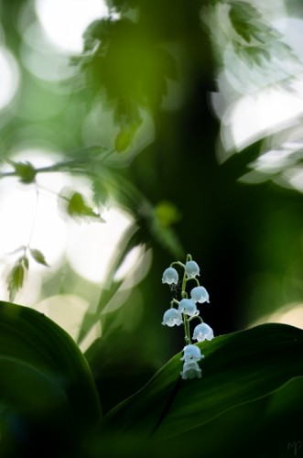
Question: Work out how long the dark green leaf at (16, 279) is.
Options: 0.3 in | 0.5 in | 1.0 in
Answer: 1.0 in

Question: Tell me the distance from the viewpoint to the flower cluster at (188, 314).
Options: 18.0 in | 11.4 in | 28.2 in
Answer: 18.0 in

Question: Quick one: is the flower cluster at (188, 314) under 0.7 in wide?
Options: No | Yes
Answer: No

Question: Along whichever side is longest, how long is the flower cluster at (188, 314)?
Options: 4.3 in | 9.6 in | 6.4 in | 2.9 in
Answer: 2.9 in

